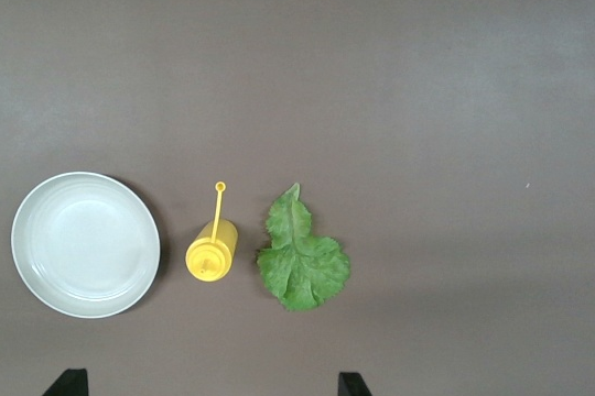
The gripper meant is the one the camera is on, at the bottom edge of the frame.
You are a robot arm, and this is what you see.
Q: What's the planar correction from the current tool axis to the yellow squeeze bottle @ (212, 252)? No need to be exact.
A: 20 millimeters left and 3 millimeters up, roughly.
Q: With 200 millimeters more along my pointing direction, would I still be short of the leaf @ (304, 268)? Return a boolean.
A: true
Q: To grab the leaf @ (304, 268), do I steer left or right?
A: Right.
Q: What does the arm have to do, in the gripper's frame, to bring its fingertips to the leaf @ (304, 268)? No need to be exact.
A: The gripper should go 94 millimeters right, 44 millimeters down and 407 millimeters forward.
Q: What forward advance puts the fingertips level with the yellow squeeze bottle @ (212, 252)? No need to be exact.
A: 269 millimeters.
